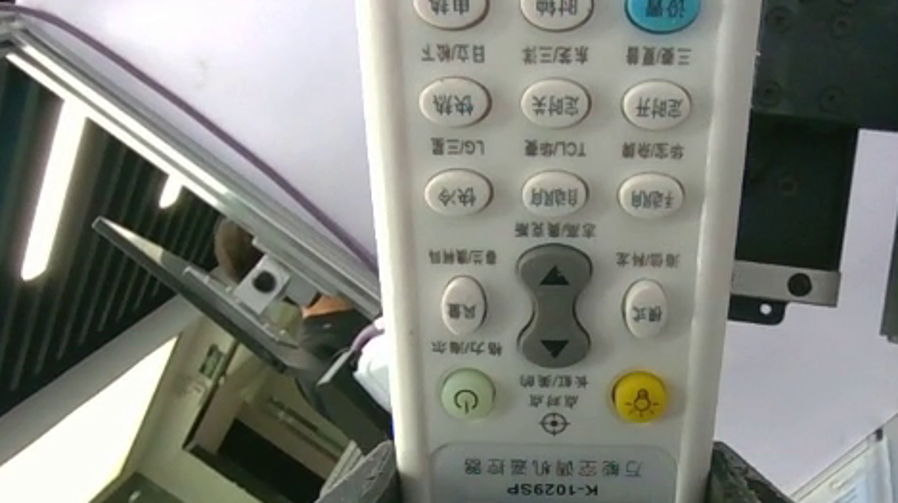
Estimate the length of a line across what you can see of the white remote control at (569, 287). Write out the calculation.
Physical span ≈ 4.8 cm
Edges: (383, 287), (728, 287)
Apparent span = 728 - 383 = 345 px
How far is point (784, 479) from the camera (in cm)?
85.8
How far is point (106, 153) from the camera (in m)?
3.426
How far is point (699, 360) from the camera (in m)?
0.120
